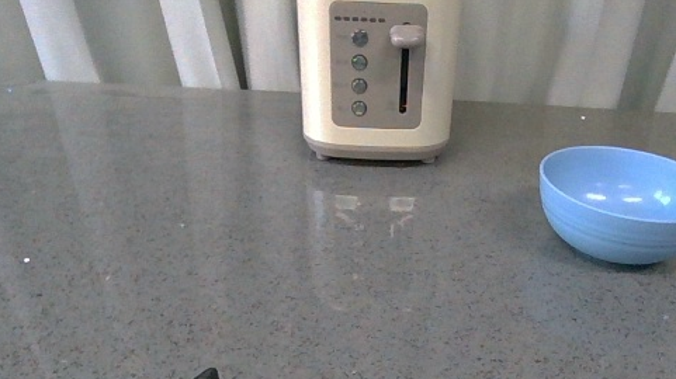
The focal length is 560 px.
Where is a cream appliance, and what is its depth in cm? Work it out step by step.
Position in the image: (375, 7)
Endpoints: (299, 51), (455, 55)
Size in pixels = sqrt((455 - 299)**2 + (55 - 51)**2) = 156 px
Real size ~ 14.4 cm
Distance from the camera = focal length * real size / size in pixels = 560 * 14.4 / 156 = 51.7 cm
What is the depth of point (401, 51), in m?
0.499
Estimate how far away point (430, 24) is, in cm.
48.7
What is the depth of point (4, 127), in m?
0.646
